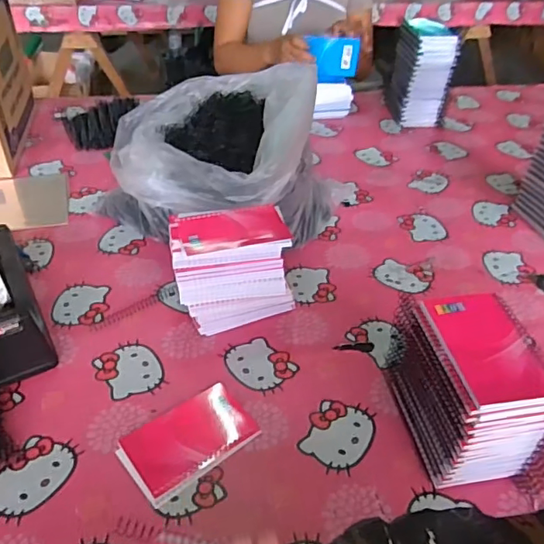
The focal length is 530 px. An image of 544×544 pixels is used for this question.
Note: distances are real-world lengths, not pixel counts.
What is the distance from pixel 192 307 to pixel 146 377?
100mm

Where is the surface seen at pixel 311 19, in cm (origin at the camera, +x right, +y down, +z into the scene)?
(10.1, -65.3, 135.9)

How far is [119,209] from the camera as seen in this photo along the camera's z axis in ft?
2.787

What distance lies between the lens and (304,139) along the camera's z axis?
784 mm

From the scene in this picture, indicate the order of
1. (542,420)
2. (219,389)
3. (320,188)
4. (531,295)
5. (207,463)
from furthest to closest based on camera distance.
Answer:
(320,188), (531,295), (219,389), (207,463), (542,420)

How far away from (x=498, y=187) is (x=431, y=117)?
269 millimetres

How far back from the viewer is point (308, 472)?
1.793ft

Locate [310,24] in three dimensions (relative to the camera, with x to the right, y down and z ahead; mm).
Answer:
(100, -644, 1366)

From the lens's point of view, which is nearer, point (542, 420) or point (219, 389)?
point (542, 420)

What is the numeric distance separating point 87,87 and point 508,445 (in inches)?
95.35

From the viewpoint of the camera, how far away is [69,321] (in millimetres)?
699

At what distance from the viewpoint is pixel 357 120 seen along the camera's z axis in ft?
4.076

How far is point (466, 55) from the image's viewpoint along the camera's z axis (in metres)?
2.575

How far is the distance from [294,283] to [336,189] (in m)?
0.243

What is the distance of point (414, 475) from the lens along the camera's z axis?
54.6 cm

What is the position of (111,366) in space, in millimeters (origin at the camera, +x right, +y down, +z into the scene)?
(-195, 116, 641)

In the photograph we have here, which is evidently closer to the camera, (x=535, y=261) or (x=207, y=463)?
(x=207, y=463)

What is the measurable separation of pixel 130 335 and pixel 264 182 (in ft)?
0.885

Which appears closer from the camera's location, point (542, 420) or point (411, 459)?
point (542, 420)

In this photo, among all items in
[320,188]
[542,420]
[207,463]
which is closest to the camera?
[542,420]

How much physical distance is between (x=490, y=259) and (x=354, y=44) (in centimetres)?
62.3

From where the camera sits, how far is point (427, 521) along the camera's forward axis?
0.512 m

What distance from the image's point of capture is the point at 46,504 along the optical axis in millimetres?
508
